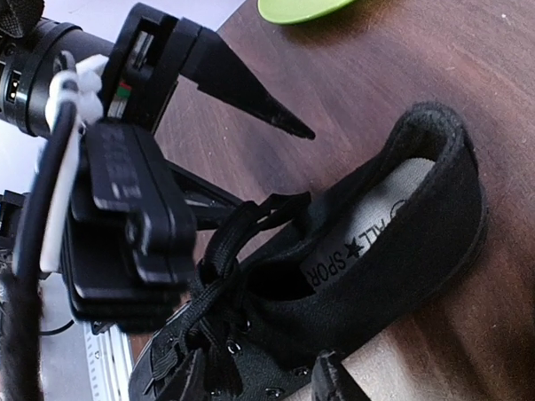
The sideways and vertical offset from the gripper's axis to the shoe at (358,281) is 1.2 inches right and 1.1 inches up.
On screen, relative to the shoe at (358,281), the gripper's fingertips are lower.
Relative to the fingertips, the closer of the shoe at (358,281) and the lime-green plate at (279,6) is the shoe.
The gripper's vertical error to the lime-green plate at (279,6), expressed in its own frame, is 6.2 inches up.
